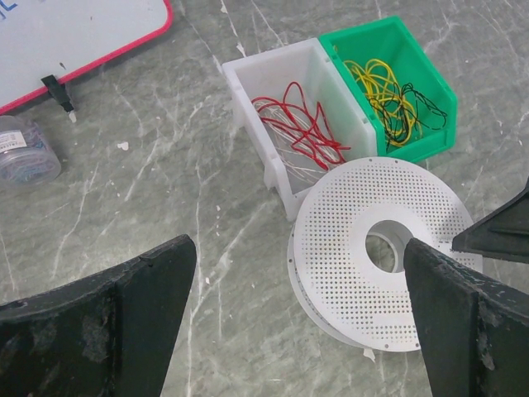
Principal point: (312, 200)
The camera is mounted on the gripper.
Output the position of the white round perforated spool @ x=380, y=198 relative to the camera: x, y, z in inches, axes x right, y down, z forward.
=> 2.8, -0.1, 14.9
